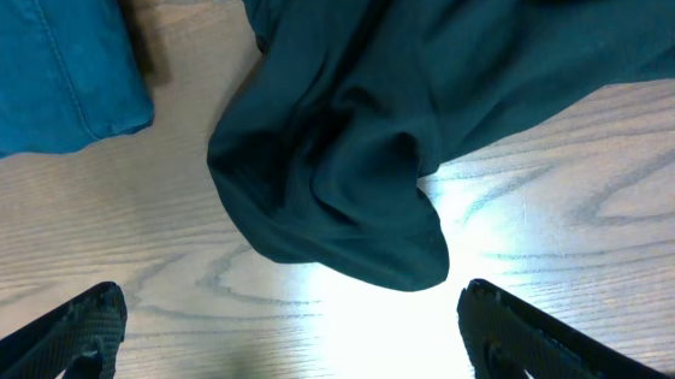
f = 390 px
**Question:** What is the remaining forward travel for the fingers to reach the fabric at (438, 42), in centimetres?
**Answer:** 18.2

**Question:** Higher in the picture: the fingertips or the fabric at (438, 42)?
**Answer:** the fabric at (438, 42)

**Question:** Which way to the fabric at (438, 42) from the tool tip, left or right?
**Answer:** right

